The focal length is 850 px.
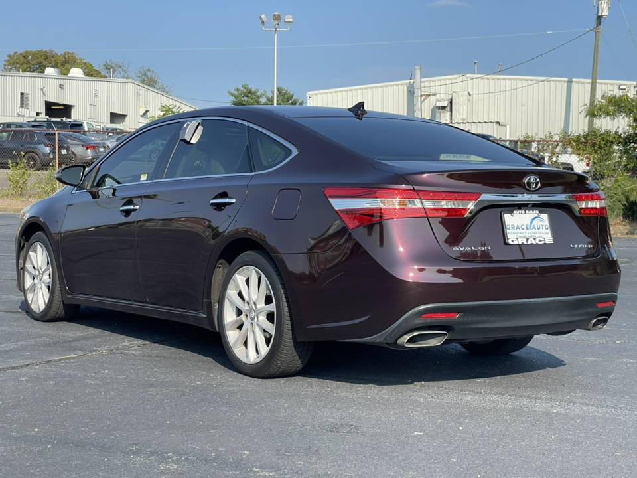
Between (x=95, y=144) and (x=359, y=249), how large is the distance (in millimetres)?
27602

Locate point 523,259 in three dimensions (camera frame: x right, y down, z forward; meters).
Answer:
(1.09, 0.11, 4.51)

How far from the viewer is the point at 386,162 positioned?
4605 millimetres

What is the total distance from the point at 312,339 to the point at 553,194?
60.4 inches

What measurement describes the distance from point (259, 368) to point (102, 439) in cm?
123

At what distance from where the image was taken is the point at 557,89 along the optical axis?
150 ft

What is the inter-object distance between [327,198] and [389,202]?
0.38m

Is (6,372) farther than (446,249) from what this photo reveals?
Yes

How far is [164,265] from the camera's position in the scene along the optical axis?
5.62 metres

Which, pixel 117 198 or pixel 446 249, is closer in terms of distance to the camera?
pixel 446 249

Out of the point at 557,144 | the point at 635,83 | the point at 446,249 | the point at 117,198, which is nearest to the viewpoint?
the point at 446,249

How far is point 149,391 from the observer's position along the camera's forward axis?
476 cm

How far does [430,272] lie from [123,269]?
259 cm

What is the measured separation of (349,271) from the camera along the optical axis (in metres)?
4.43

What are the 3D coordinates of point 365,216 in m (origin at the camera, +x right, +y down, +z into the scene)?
(0.24, -0.11, 4.38)

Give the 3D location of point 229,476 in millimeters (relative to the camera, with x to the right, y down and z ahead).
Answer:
(-361, 959, 3445)

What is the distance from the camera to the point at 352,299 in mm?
4445

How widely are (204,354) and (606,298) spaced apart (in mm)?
2614

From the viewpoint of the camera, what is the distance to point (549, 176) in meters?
4.67

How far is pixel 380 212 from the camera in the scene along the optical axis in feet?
14.2

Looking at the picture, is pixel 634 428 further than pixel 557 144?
No

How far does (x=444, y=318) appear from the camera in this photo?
171 inches

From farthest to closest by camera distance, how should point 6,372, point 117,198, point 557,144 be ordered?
point 557,144
point 117,198
point 6,372
